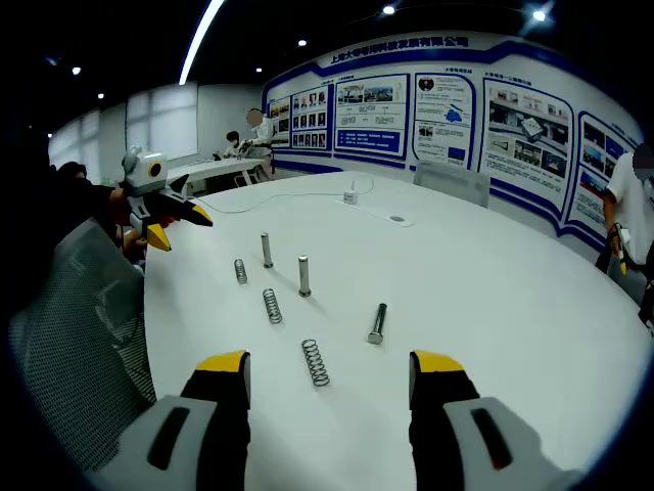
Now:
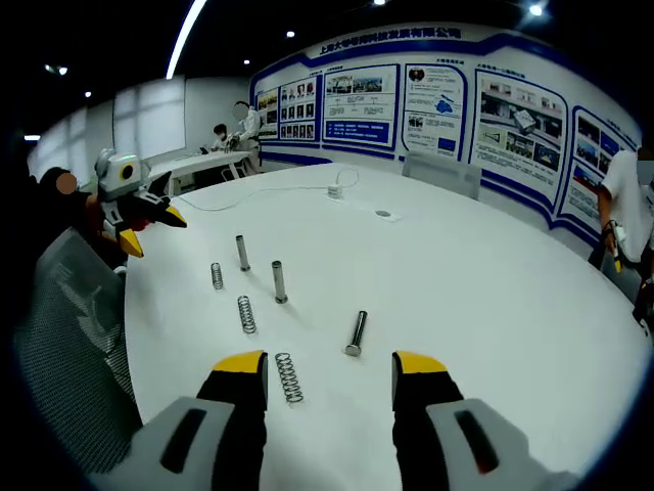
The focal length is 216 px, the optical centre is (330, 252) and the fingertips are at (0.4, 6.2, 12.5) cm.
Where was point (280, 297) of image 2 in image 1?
[304, 290]
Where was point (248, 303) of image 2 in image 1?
[274, 295]
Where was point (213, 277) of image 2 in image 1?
[236, 272]
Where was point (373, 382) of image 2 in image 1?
[391, 373]
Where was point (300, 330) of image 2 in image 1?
[324, 321]
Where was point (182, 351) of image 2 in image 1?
[204, 340]
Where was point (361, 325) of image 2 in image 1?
[381, 316]
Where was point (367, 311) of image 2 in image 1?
[387, 304]
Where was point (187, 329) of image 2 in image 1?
[210, 320]
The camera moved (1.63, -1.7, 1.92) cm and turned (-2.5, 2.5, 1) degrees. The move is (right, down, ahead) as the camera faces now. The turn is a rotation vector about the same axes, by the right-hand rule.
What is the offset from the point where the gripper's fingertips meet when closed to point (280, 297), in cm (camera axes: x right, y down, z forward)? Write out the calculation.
Same point in image 1: (304, 290)
Lens distortion: small
With the camera's turn undone = (304, 290) rotated by (2.5, -2.5, -1) degrees = (295, 281)
Parallax in y = 281 - 297 = -16 px
Pixels from centre = 281 - 252 = 29 px
Depth = (focal length * move down - pixels from centre * move ahead) / parallax = (216 * (-1.7) - 29 * 1.92) / (-16) = (-367.2 - 55.68) / (-16) = -422.88 / (-16) = 26.4 cm
Right of the camera: about -6.4 cm
Down from the camera: about 5.6 cm
Offset = (right, down, depth) - fingertips = (-6.4, 5.6, 26.4) - (0.4, 6.2, 12.5) = (-6.8, -0.6, 13.9) cm
Would the fingertips close on that exact spot? no
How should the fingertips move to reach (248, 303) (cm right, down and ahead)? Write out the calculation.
Same point in image 1: (274, 295)
Lens distortion: too large to triangulate
Depth by eye: about 25.4 cm
Right of the camera: about -10.4 cm
Down from the camera: about 6.3 cm
Offset = (right, down, depth) - fingertips = (-10.4, 6.3, 25.4) - (0.4, 6.2, 12.5) = (-10.8, 0.1, 12.9) cm
Would the fingertips close on that exact spot? no
